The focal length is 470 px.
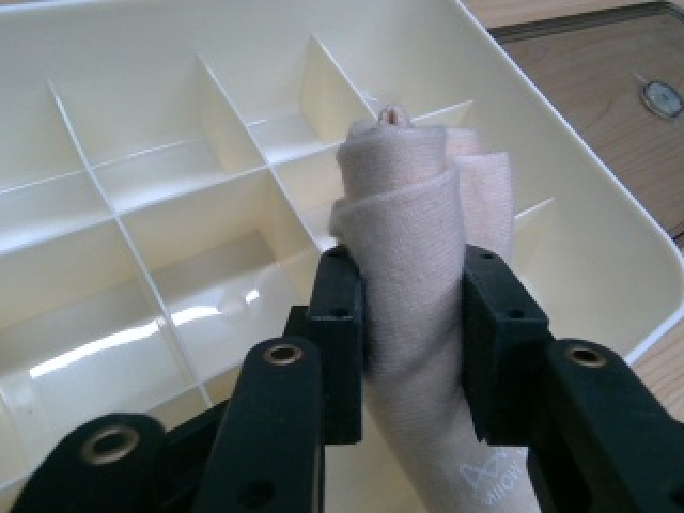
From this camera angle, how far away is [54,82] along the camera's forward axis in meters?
0.173

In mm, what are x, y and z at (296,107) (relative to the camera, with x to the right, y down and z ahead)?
(-25, -81, 254)

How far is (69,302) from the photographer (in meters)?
0.182

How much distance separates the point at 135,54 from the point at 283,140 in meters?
0.083

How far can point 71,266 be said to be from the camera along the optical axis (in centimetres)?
16.3

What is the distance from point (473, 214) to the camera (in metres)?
0.103

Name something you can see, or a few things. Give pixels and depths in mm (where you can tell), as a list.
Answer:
- rolled cloth (422,236): 85 mm
- divided tray (122,204)

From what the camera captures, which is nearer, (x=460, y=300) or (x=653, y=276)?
(x=460, y=300)

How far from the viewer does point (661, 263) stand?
177 mm

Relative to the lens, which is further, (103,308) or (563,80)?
(563,80)

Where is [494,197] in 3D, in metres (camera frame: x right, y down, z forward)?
(0.035, -0.013, 0.105)

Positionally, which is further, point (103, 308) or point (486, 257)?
point (103, 308)

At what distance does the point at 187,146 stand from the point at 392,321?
175 mm

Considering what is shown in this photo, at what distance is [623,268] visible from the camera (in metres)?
0.191

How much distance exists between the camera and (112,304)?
0.612ft

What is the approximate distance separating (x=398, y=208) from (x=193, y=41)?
149mm

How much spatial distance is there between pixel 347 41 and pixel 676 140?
27.9cm

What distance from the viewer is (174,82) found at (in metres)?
0.200
